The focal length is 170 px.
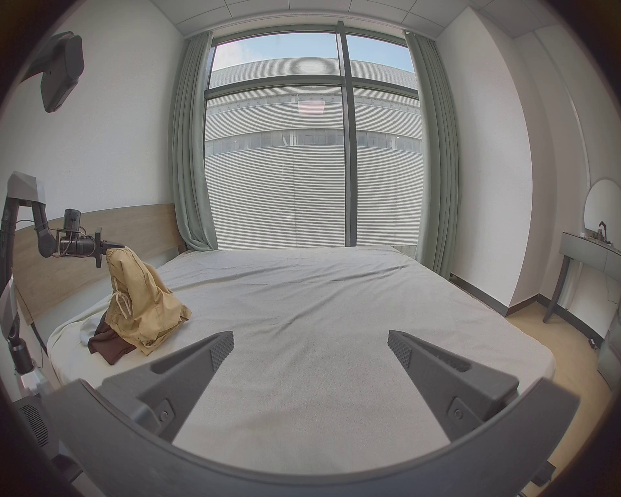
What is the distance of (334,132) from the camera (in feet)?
4.554

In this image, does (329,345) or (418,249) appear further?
(418,249)

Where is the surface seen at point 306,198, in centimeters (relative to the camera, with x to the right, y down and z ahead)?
(-3.6, -46.5, 152.5)

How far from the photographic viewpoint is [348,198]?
4.768ft

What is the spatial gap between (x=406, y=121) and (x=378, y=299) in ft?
5.676

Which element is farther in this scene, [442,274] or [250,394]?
[442,274]

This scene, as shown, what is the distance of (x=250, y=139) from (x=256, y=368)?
1720mm

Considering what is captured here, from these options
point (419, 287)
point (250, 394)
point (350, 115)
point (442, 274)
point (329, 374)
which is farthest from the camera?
point (442, 274)

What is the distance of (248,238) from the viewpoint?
5.172ft

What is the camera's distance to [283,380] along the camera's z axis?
0.331 meters

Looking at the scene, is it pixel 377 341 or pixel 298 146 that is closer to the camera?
pixel 377 341

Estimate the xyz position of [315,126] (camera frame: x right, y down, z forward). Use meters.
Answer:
(0.052, -1.155, 1.367)

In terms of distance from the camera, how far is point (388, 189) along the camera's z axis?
4.661ft

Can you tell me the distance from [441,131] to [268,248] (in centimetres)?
207.6

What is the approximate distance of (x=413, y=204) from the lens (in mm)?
1448

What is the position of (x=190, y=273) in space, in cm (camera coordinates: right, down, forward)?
(-76.5, 15.7, 93.3)

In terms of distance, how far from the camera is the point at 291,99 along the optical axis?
1.286 meters

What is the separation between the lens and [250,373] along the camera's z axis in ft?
1.131

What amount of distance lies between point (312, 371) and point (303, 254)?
3.263ft

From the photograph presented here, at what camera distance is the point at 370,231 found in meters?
1.505

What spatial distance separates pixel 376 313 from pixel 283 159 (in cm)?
145.3

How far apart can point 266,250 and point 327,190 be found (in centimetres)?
78.5

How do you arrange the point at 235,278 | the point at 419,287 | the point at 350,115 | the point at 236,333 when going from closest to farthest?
1. the point at 236,333
2. the point at 419,287
3. the point at 235,278
4. the point at 350,115
